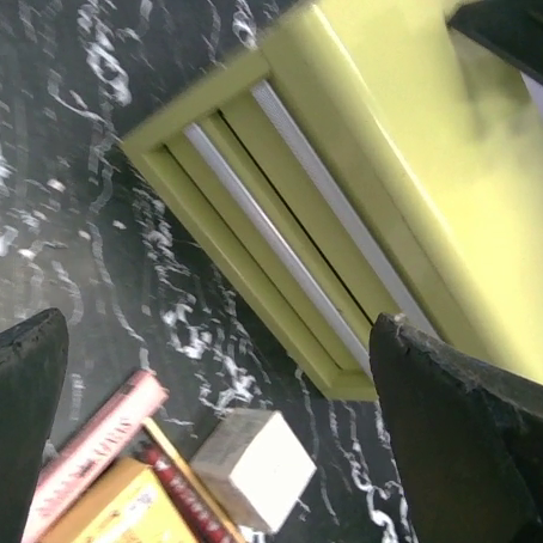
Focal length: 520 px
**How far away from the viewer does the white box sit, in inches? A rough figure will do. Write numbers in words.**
Thirteen inches

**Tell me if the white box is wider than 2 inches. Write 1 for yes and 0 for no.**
1

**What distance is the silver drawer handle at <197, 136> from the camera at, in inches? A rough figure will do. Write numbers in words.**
Twelve inches

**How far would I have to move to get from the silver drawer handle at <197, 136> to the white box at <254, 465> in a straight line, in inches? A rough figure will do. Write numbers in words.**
Eight inches

